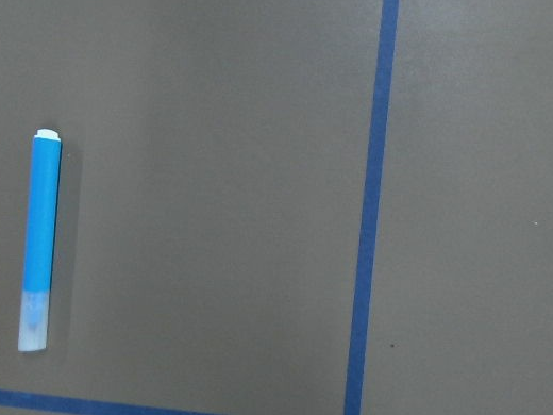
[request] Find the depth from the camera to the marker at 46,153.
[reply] 297 millimeters
